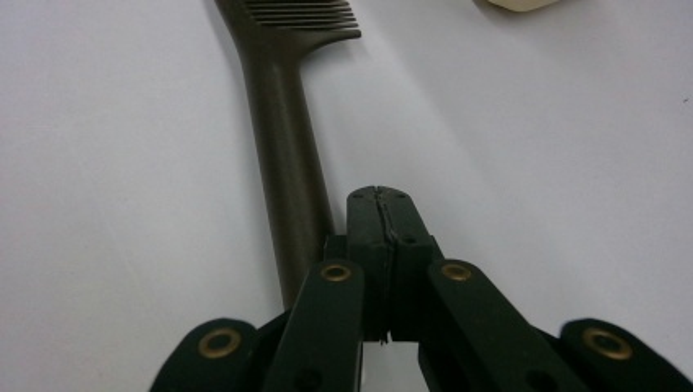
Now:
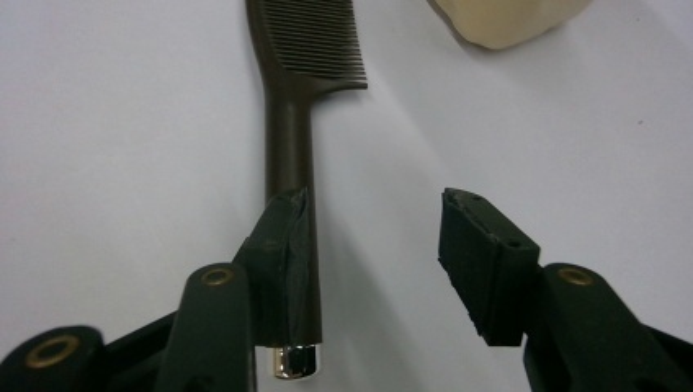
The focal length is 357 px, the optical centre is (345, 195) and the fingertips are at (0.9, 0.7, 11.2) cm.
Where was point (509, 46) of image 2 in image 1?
[534, 9]
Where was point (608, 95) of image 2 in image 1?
[648, 69]
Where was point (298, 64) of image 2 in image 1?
[275, 18]
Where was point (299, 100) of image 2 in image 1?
[284, 60]
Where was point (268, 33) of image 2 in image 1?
out of view
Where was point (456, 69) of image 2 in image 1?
[473, 33]
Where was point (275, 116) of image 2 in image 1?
[258, 82]
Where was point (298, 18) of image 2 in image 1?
out of view
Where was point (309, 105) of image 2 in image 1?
[297, 64]
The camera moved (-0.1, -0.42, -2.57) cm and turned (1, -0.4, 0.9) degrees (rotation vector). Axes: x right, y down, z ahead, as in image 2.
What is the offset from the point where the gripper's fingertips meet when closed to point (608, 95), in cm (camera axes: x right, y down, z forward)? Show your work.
In image 1: (648, 69)
Lens distortion: small
With the camera's turn undone = (648, 69) rotated by (-1, 0.4, -0.9) degrees = (648, 70)
Disparity in x = 648 − 608 = 40 px
Pixels from centre = 648 − 345 = 303 px
Depth = (focal length × move right − pixels from centre × move ahead) ÷ disparity = (357 × (-0.1) − 303 × (-2.57)) ÷ 40 = (-35.7 − (-778.71)) ÷ 40 = 743.01 ÷ 40 = 18.6 cm
Right of the camera ≈ 13.9 cm
Down from the camera ≈ -5.3 cm
Offset = (right, down, depth) − fingertips = (13.9, -5.3, 18.6) − (0.9, 0.7, 11.2) = (13.0, -6.0, 7.4) cm
Between the fingers? no
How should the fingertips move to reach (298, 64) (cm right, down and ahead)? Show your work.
In image 1: (275, 18)
Lens distortion: small
With the camera's turn undone = (275, 18) rotated by (-1, 0.4, -0.9) degrees = (275, 27)
Disparity in y = 27 − 64 = -37 px
Pixels from centre = 27 − 195 = -168 px
Depth = (focal length × move down − pixels from centre × move ahead) ÷ disparity = (357 × (-0.42) − (-168) × (-2.57)) ÷ (-37) = (-149.94 − 431.76) ÷ (-37) = -581.7 ÷ (-37) = 15.7 cm
Right of the camera = (x − centre x) × depth ÷ focal length = (298 − 345) × 15.7 ÷ 357 = -2.1 cm
Down from the camera = (y − centre y) × depth ÷ focal length = (64 − 195) × 15.7 ÷ 357 = -5.8 cm
Offset = (right, down, depth) − fingertips = (-2.1, -5.8, 15.7) − (0.9, 0.7, 11.2) = (-3.0, -6.5, 4.5) cm
Between the fingers? no
